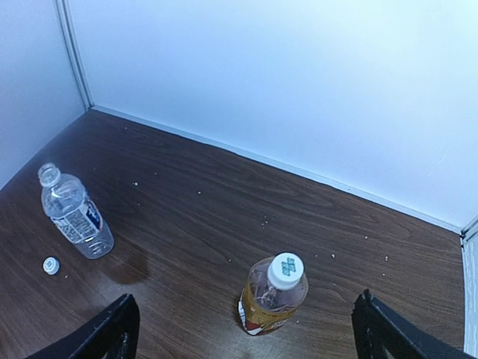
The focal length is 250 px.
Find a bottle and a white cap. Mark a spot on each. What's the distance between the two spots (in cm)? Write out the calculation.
Bottle: pixel (69, 206), depth ≈ 28.3 cm
White cap: pixel (286, 268), depth ≈ 21.1 cm
Offset across the image ≈ 27.4 cm
Depth offset = 28.3 − 21.1 = 7.2 cm
Straight-line distance = √(offset across the image² + depth offset²) = √(27.4² + 7.2²) = 28.3 cm
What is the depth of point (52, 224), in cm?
41.2
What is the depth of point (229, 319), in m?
0.34
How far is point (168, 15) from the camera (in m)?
0.43
